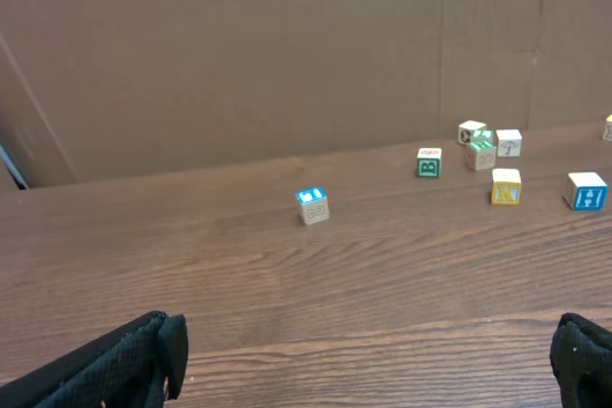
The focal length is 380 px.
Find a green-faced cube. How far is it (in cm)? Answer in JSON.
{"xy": [428, 154], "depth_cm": 50.5}
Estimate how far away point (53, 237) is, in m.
0.481
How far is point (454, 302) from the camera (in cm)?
31.7
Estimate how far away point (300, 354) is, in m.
0.288
